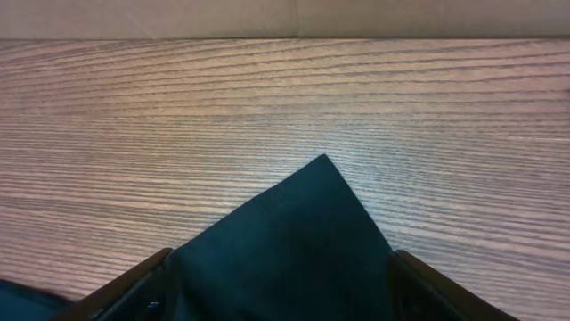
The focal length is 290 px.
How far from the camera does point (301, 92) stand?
9.65 inches

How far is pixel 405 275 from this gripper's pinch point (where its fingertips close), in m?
0.038

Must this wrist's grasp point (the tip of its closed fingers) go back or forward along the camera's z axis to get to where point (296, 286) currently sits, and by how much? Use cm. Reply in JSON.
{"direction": "forward", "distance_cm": 11.4}

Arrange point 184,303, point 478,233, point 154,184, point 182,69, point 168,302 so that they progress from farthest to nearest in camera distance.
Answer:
point 182,69
point 154,184
point 184,303
point 478,233
point 168,302

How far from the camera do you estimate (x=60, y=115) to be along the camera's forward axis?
0.277 metres

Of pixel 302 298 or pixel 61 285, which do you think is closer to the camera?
pixel 302 298

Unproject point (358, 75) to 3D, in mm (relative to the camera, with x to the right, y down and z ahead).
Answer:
(64, -70, 241)

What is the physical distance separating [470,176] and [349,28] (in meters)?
0.154

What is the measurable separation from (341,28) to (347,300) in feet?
0.716

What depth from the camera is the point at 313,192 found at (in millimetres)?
223

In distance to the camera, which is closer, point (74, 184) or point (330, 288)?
point (330, 288)

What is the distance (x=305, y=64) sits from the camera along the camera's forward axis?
251 millimetres

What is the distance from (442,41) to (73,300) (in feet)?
1.204

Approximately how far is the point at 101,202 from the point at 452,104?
0.300 m

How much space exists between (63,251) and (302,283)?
203mm

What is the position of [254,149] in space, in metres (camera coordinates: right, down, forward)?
(-0.023, -0.008, 0.239)

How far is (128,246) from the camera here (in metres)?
0.235

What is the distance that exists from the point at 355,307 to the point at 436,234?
0.250 feet

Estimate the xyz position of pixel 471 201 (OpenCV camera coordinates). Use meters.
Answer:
(0.135, 0.030, 0.205)

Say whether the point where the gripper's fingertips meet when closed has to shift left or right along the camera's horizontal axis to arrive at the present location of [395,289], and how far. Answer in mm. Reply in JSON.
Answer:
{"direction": "right", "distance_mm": 35}

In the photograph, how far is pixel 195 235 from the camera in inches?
9.00

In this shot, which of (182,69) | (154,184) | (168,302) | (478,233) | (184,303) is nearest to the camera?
(168,302)

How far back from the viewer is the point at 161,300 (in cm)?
8.2

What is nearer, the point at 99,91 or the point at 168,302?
the point at 168,302

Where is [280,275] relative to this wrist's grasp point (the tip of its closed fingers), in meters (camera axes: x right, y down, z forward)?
(-0.001, 0.051, 0.118)

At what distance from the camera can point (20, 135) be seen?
0.278 metres

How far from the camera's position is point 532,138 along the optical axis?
8.21 inches
